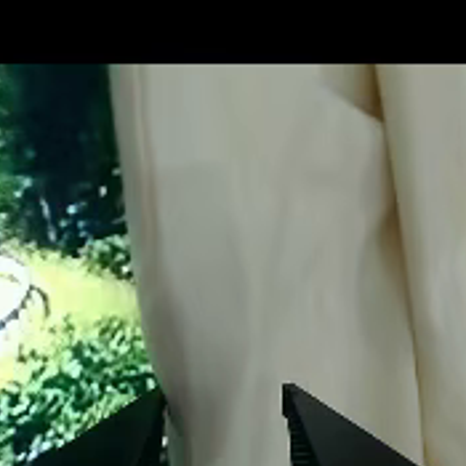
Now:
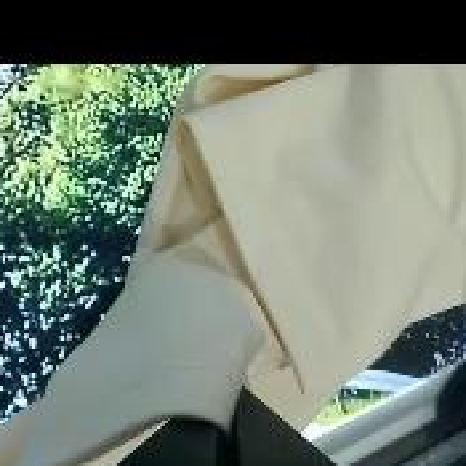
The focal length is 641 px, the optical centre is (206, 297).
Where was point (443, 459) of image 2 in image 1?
out of view
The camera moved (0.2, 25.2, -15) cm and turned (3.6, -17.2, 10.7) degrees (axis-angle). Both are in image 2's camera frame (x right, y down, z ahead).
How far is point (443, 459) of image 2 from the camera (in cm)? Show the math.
Match in image 1: out of view, so can't triangulate
Estimated depth ≈ 31.2 cm
